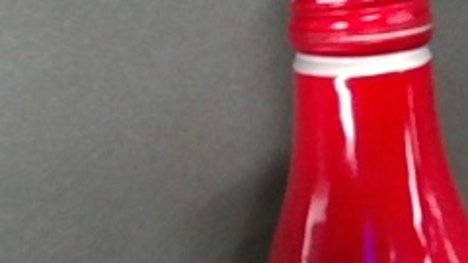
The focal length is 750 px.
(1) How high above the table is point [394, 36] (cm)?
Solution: 4.0 cm
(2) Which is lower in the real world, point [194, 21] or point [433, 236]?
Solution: Point [194, 21]
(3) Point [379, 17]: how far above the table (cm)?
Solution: 4.0 cm
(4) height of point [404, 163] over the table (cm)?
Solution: 4.1 cm
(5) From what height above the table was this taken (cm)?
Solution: 17.2 cm
